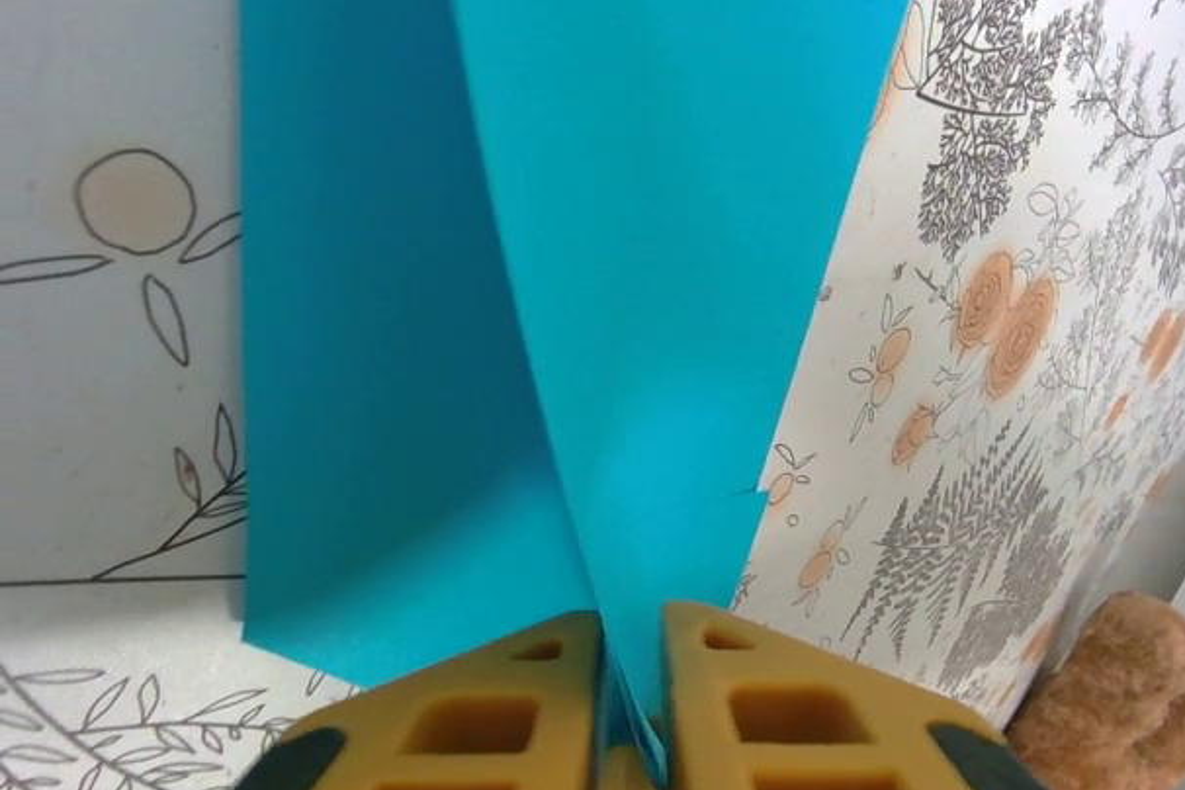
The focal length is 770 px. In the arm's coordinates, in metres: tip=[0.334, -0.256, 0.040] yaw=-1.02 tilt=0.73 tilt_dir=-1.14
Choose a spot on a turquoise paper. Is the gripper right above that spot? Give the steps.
Turquoise paper: pixel (671, 53)
Going straight down, the gripper lands at: (522, 544)
Gap right in the picture: about 0.031 m
Gap up in the picture: about 0.062 m
Picture right, in the arm's axes = (cos(yaw), sin(yaw)) = (cos(-1.02), sin(-1.02)) = (0.523, -0.852)
Picture up, in the arm's axes = (-sin(yaw), cos(yaw)) = (0.852, 0.523)
Move = gap right * picture right + gap up * picture up = 0.031 * (0.523, -0.852) + 0.062 * (0.852, 0.523) = (0.069, 0.006) m
Goal = tip + move = (0.334, -0.256) + (0.069, 0.006) = (0.403, -0.250) m
Distance to move = sqrt(0.069^2 + 0.006^2) = 0.069 m
Lined up (within 0.02 m)? 0.069 >= 0.02, so no
